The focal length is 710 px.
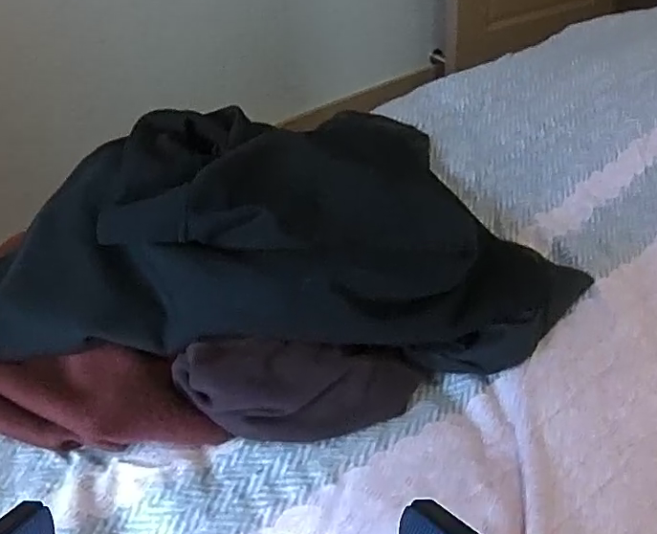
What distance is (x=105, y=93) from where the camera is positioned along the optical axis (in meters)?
1.381

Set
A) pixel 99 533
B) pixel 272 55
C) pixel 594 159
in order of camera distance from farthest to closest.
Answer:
1. pixel 272 55
2. pixel 594 159
3. pixel 99 533

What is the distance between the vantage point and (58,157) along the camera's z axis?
1.382m

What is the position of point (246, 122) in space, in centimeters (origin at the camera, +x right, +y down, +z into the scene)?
(-6.6, -12.0, 57.7)

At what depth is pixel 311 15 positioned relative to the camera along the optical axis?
62.79 inches

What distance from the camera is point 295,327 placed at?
464mm

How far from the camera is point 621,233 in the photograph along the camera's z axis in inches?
24.62

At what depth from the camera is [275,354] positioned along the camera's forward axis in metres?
0.462

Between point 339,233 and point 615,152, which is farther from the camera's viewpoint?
point 615,152

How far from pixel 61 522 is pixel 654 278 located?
1.688 ft

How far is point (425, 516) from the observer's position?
0.384 ft

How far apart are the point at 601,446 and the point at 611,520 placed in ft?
0.192

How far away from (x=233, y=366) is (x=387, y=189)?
7.73 inches

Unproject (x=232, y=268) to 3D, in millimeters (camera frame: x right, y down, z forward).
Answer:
(-65, 1, 481)

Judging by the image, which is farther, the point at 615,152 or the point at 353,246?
the point at 615,152

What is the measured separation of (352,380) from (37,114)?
109.4 centimetres

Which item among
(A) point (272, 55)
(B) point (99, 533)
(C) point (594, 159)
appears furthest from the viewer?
(A) point (272, 55)

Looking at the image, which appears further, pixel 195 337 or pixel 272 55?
pixel 272 55

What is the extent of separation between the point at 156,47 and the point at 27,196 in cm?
41.1

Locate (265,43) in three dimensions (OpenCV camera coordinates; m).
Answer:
(-0.132, -0.509, 1.559)

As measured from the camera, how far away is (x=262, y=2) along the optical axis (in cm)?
150.0

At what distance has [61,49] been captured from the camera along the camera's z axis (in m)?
1.277

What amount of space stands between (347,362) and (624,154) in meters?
0.417
